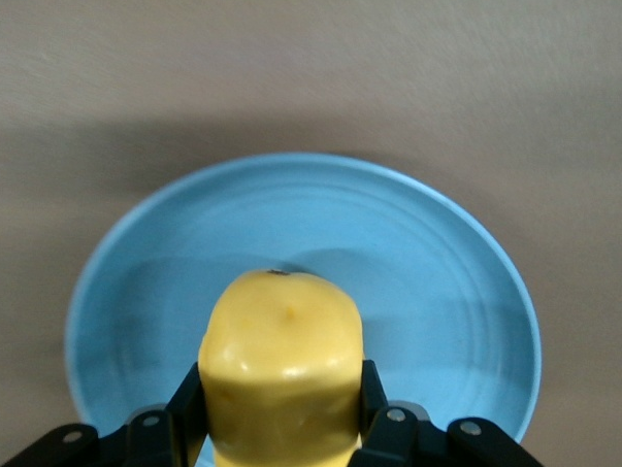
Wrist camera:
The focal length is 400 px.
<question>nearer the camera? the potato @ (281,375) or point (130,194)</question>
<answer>the potato @ (281,375)</answer>
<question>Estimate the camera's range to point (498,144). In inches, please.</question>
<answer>6.4 inches</answer>
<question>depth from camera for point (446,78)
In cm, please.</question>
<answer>15.6 centimetres</answer>
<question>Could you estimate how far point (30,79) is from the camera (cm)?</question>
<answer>16.3 centimetres</answer>
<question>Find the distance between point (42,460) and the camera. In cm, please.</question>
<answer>9.6 centimetres</answer>
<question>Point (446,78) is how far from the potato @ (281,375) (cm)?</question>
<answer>12.7 centimetres</answer>
